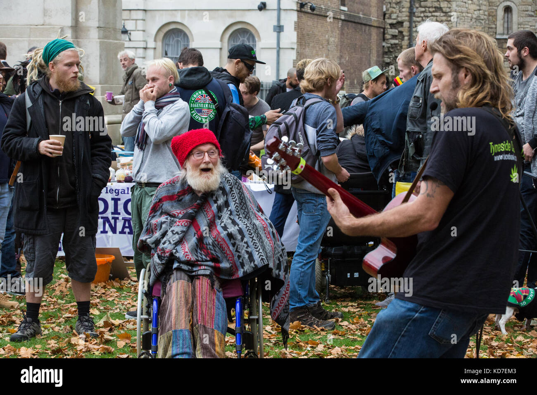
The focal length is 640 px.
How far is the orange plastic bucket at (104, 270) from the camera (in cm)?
746.5
